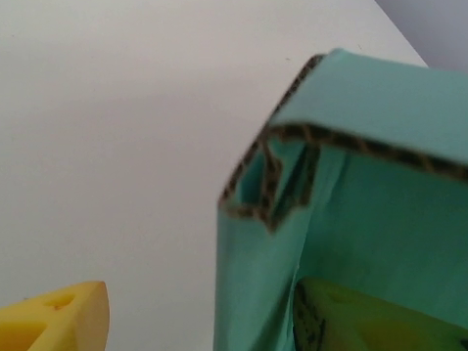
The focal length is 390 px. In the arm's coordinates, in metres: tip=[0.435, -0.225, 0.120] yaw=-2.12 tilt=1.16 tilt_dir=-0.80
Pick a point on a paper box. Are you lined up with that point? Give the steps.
Paper box: at (401, 213)
Spot straight below the gripper: (203, 299)
Offset right in the image ~ 0.030 m
Offset up in the image ~ 0.014 m
Image right, in the arm's axes = (cos(yaw), sin(yaw)) = (cos(-2.12), sin(-2.12)) = (-0.522, -0.853)
Image up, in the arm's axes = (-sin(yaw), cos(yaw)) = (0.853, -0.522)
Move = offset right * image right + offset up * image up = 0.030 * (-0.522, -0.853) + 0.014 * (0.853, -0.522) = (-0.004, -0.033) m
Goal = tip + move = (0.435, -0.225) + (-0.004, -0.033) = (0.431, -0.258) m
Length of the move = sqrt((-0.004)**2 + (-0.033)**2) = 0.033 m
Lined up (within 0.02 m)? 0.033 >= 0.02, so no
